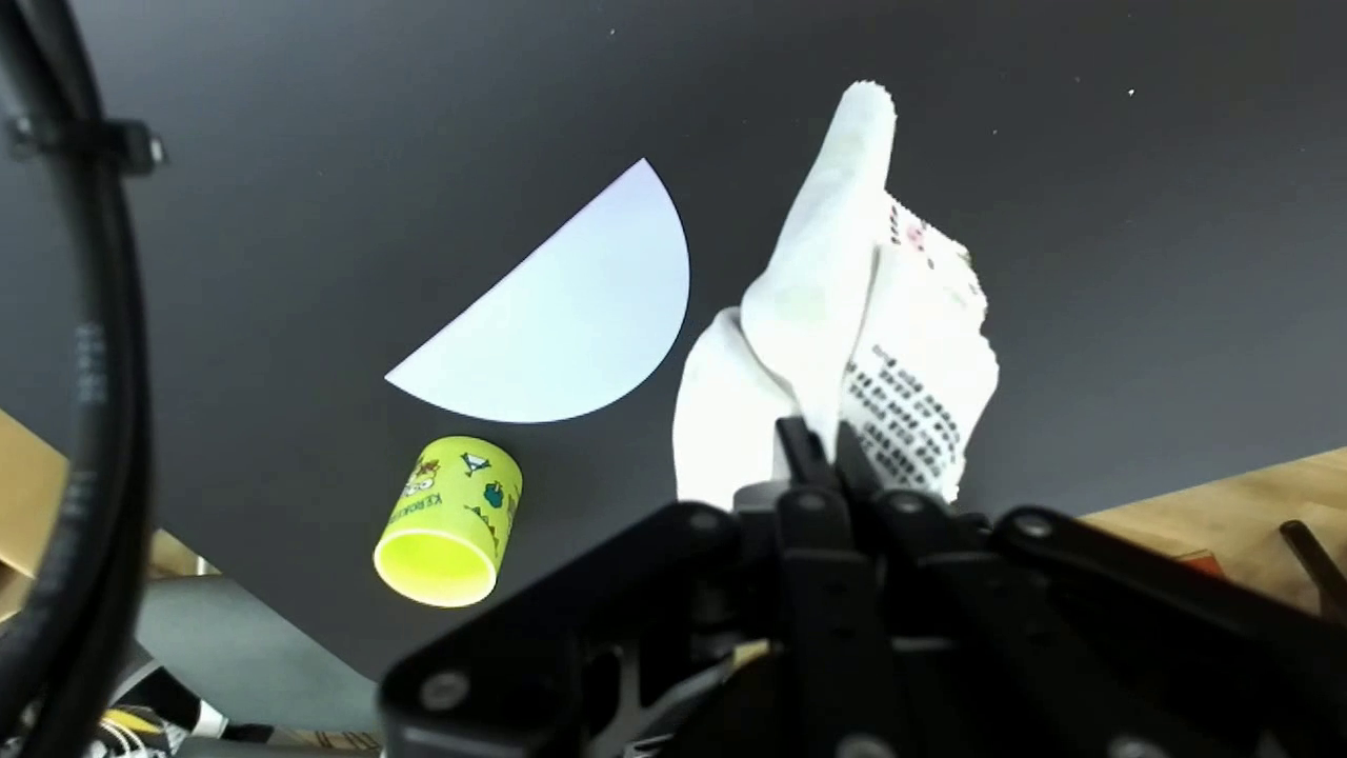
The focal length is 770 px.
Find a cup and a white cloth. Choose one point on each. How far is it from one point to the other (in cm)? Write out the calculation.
Cup: pixel (446, 533), depth: about 52.7 cm
White cloth: pixel (848, 343), depth: about 16.6 cm
Difference in the image plane: about 22.4 cm
Depth difference = 52.7 - 16.6 = 36.1 cm
Distance = sqrt(difference in the image plane^2 + depth difference^2) = sqrt(22.4^2 + 36.1^2) = 42.5 cm
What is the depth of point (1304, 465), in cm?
156.6
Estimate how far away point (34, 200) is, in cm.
49.3
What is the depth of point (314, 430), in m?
0.61
